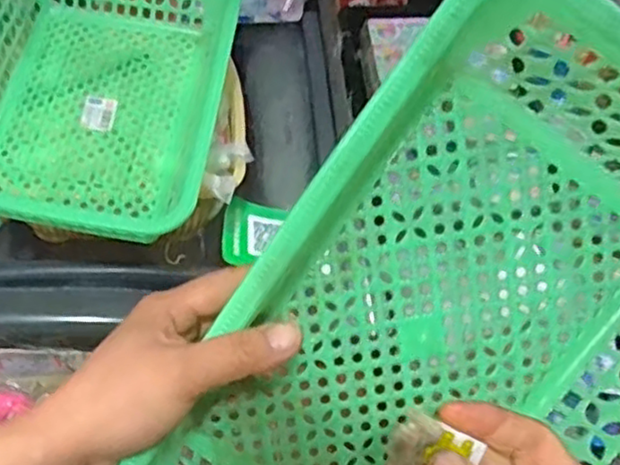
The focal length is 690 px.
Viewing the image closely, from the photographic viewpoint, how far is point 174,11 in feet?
2.26

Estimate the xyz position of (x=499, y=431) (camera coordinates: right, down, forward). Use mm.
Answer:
(81, 88, 313)

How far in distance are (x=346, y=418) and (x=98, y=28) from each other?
474mm

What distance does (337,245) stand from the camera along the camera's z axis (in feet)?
1.28

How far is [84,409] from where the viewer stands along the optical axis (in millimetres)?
282

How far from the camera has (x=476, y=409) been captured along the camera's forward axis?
311mm

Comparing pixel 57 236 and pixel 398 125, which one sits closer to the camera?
pixel 398 125

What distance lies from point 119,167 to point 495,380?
1.166ft

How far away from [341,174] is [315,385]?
0.14m

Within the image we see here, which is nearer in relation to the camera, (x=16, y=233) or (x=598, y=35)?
(x=598, y=35)

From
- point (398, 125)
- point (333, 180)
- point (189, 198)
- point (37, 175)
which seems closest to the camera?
point (333, 180)

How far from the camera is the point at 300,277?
15.23 inches

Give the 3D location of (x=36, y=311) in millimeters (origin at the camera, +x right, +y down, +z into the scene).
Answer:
(-261, 74, 624)

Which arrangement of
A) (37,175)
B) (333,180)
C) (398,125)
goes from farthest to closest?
(37,175) → (398,125) → (333,180)

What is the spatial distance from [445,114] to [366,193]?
0.187ft

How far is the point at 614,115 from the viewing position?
1.218 ft

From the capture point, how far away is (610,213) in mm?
417

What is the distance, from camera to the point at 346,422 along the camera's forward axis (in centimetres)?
40.1

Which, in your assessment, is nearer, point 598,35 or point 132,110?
point 598,35

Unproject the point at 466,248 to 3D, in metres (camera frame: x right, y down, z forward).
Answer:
(0.084, 0.010, 0.407)

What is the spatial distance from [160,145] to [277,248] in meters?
0.34

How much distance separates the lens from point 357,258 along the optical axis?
39.2cm

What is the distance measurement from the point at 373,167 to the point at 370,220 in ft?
0.09
